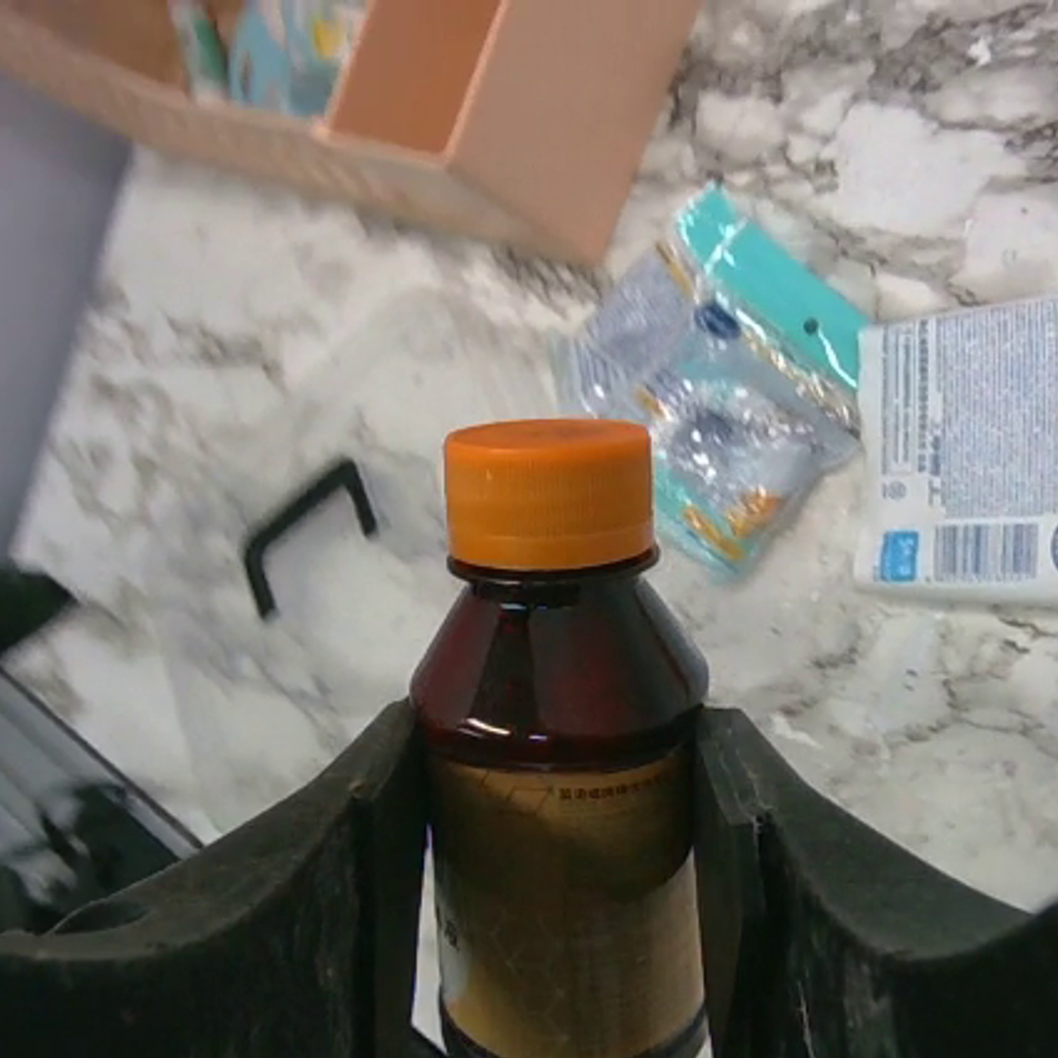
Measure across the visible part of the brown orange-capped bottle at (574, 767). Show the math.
Real size ≈ 3.0 cm
Endpoints: (430, 767), (689, 767)
Size in pixels = 689 − 430 = 259 px
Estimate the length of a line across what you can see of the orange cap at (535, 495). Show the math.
Real size ≈ 2.7 cm
Endpoints: (448, 500), (650, 489)
Size in pixels = √((650 − 448)² + (500 − 489)²) = 202 px
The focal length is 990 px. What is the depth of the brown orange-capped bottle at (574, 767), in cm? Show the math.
Depth = focal length × real size / size in pixels = 990 × 3.0 / 259 = 11.5 cm
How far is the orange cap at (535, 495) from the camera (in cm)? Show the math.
Depth = focal length × real size / size in pixels = 990 × 2.7 / 202 = 13.2 cm
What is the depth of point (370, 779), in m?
0.105
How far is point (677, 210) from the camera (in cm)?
36.0
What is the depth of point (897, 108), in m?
0.319
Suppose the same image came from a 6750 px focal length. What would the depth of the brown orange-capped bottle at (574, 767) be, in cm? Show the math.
Depth = focal length × real size / size in pixels = 6750 × 3.0 / 259 = 78.2 cm
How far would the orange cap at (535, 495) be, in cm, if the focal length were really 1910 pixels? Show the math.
Depth = focal length × real size / size in pixels = 1910 × 2.7 / 202 = 25.5 cm
